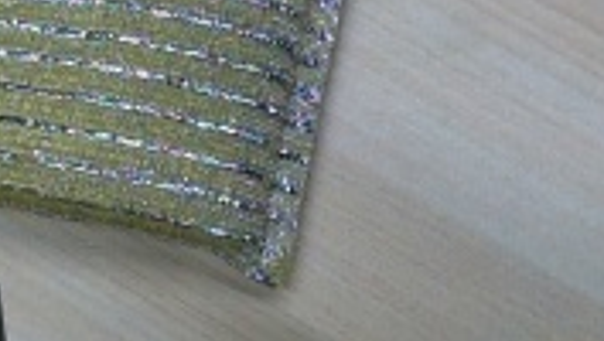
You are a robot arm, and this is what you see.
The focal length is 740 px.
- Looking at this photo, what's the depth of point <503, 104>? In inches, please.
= 6.0
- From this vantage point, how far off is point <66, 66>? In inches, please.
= 5.7
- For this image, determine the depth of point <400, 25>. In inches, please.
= 6.2
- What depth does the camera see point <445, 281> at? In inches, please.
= 5.5
